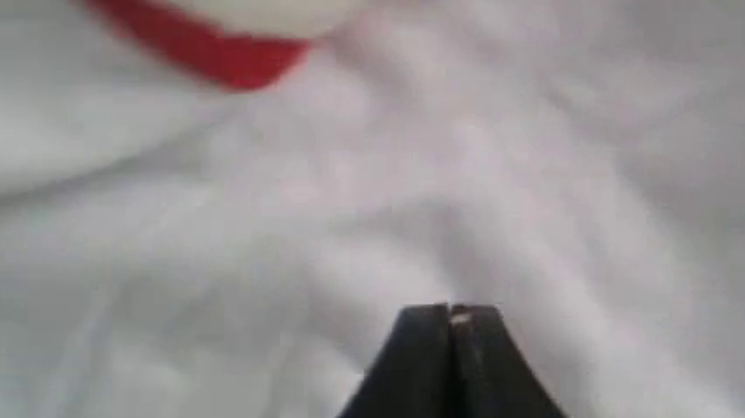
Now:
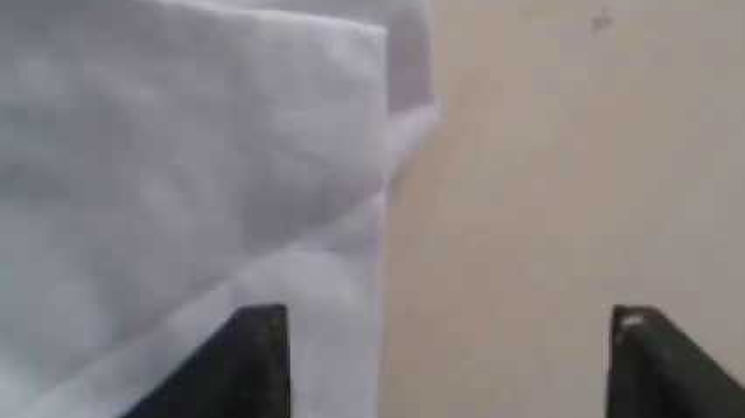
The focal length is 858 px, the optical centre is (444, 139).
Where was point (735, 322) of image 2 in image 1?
out of view
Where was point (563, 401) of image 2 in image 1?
out of view
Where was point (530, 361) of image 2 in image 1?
out of view
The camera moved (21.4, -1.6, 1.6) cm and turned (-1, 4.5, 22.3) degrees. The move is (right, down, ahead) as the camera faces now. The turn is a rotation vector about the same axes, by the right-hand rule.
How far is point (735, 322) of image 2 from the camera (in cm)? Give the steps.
In image 1: out of view, so can't triangulate
Depth by eye: about 19.5 cm
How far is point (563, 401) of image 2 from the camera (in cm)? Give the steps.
In image 1: out of view, so can't triangulate
Depth by eye: about 19.0 cm
